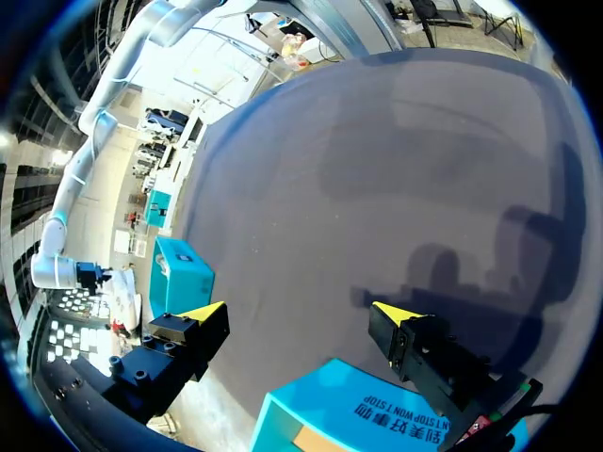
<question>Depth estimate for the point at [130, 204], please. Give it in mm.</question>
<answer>Somewhere near 5337 mm.</answer>
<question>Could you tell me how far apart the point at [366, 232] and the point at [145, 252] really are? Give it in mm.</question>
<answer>About 8070 mm, straight-line.</answer>
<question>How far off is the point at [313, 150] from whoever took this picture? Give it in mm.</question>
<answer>378 mm, roughly.</answer>
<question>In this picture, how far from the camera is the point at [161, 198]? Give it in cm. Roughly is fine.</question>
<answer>131 cm or so.</answer>
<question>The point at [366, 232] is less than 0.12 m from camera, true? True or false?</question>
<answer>false</answer>
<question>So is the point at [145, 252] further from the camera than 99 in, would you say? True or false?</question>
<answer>true</answer>
